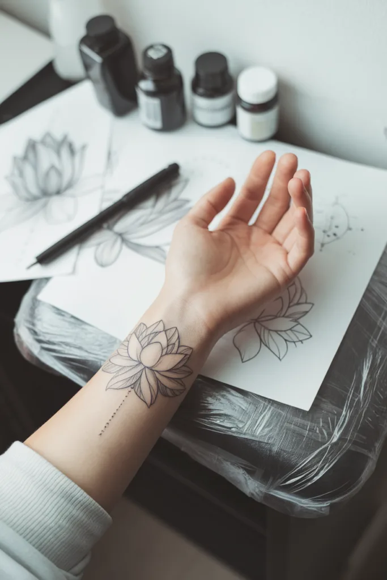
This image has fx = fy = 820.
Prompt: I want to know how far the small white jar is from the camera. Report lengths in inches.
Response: 32.5

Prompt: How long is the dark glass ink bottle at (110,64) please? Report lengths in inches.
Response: 4.2

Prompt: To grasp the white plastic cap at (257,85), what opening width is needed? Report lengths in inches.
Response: 1.6

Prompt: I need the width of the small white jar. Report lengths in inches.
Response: 1.6

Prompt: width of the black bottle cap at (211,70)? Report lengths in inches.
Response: 1.3

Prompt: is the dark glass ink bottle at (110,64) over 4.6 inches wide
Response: No

